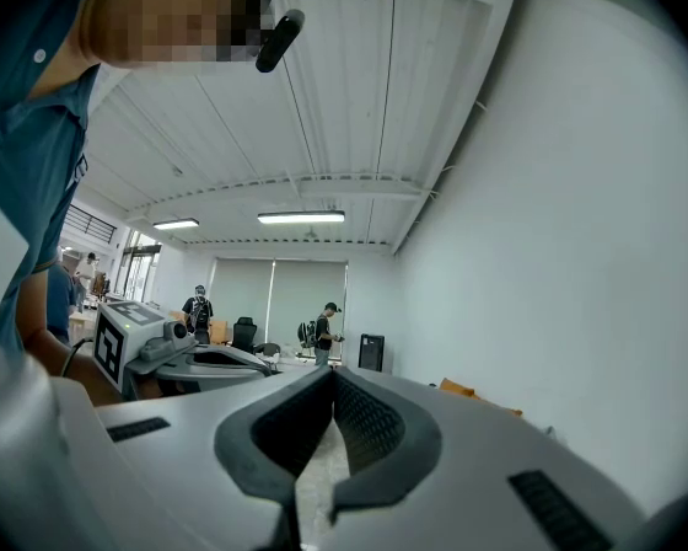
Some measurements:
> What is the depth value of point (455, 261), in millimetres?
1531 millimetres
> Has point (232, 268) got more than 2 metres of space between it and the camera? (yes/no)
Yes
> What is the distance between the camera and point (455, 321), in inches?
57.7 inches
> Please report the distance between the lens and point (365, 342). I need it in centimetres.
292.6 centimetres
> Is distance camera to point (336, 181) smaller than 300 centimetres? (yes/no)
Yes
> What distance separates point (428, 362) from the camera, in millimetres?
1925 millimetres
